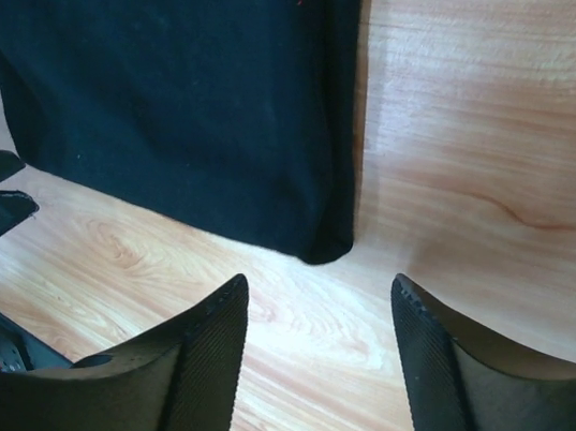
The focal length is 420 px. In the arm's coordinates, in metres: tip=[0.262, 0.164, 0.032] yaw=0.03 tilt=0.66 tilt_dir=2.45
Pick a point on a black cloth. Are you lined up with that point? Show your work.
Black cloth: pixel (191, 97)
Spot straight below the gripper: (346, 262)
Offset right in the picture ≈ -0.064 m
Offset up in the picture ≈ 0.060 m
Picture right, in the arm's axes = (cos(yaw), sin(yaw)) = (cos(0.03), sin(0.03)) = (1.000, 0.030)
Picture up, in the arm's axes = (-sin(yaw), cos(yaw)) = (-0.030, 1.000)
Move = offset right × picture right + offset up × picture up = -0.064 × (1.000, 0.030) + 0.060 × (-0.030, 1.000) = (-0.066, 0.058) m
Target = tip + move = (0.262, 0.164) + (-0.066, 0.058) = (0.196, 0.222) m
Distance to move = √((-0.066)² + 0.058²) = 0.088 m
Lined up (within 0.02 m)? 0.088 ≥ 0.02, so no
